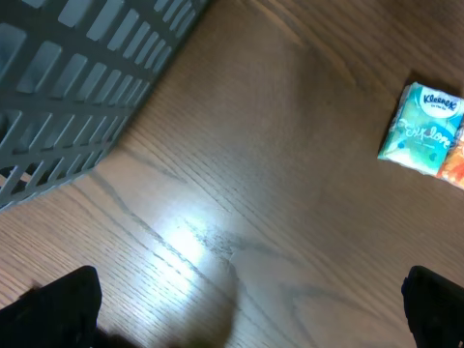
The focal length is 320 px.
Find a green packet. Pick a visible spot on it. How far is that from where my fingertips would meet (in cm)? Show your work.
Where the fingertips would meet: pixel (245, 285), depth ≈ 9.5 cm
Green packet: pixel (430, 112), depth ≈ 28.1 cm
Forward = object depth - fingertip depth = 28.1 - 9.5 = 18.6 cm
Right of the fingertips ≈ 16.5 cm
Down from the fingertips ≈ -9.0 cm
Total distance = sqrt(forward^2 + right^2 + down^2) = sqrt(18.6^2 + 16.5^2 + (-9.0)^2) = 26.4 cm
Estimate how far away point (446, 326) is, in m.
0.076
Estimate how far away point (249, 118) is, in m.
0.321
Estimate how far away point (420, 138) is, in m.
0.283
